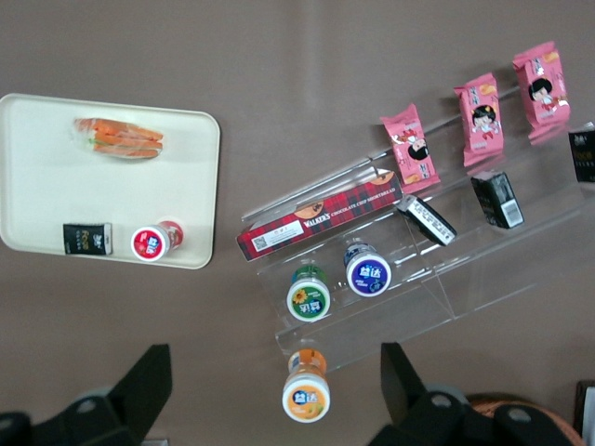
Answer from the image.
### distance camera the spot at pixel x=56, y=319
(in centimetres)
65.5 centimetres from the camera.

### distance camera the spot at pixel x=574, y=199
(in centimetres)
59.0 centimetres from the camera.

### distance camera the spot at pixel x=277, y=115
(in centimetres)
58.9 centimetres from the camera.

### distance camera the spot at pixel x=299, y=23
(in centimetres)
56.8 centimetres from the camera.

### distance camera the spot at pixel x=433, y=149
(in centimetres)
58.8 centimetres from the camera.

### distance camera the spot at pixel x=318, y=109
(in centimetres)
58.5 centimetres from the camera.

